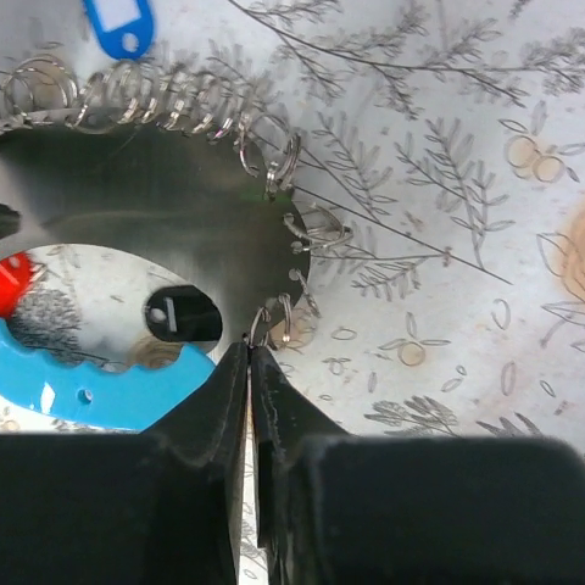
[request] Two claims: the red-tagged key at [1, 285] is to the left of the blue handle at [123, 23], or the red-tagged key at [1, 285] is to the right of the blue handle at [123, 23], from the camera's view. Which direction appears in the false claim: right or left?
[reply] right
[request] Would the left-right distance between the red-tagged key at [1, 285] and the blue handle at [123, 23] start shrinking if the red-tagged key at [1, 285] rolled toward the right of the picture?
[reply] yes
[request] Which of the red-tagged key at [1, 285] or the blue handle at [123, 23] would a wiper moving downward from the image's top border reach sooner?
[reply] the blue handle
